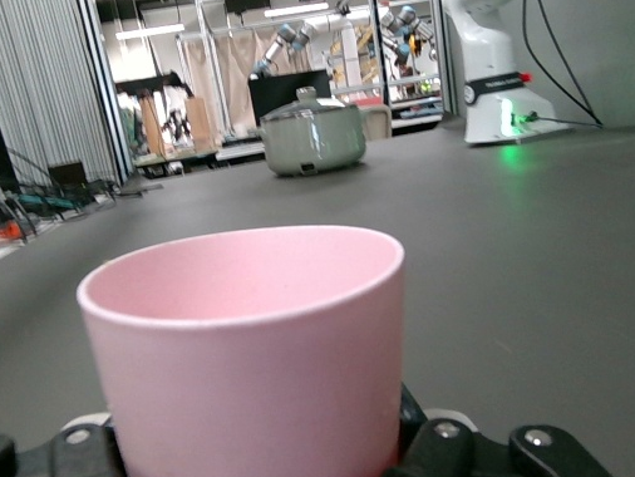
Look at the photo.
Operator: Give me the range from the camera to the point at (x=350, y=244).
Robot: In this image, the depth of the point at (x=350, y=244) is roughly 13.0 centimetres.
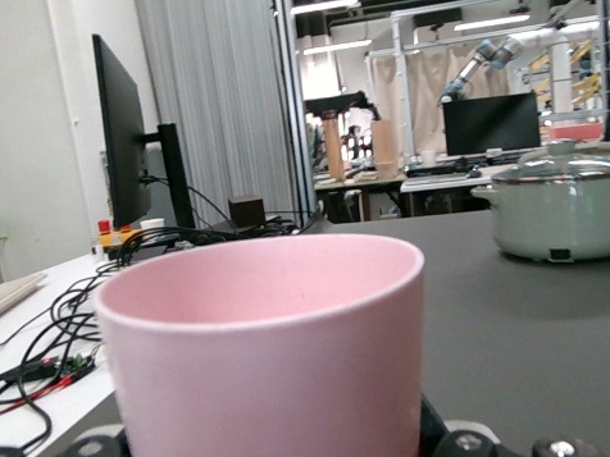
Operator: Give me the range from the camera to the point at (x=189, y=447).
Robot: In this image, the depth of the point at (x=189, y=447) is roughly 8.7 centimetres.
